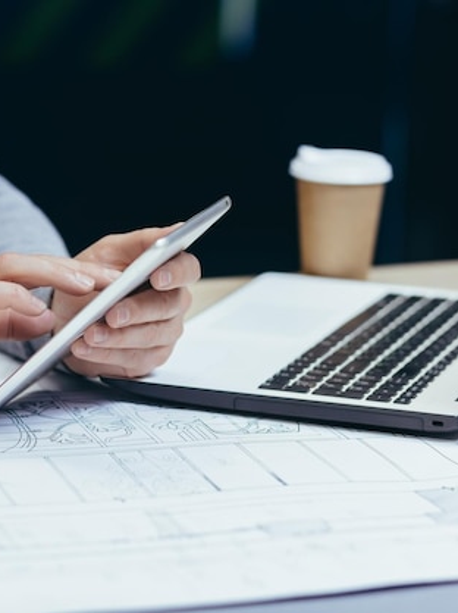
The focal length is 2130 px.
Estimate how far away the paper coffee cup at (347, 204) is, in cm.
158.9
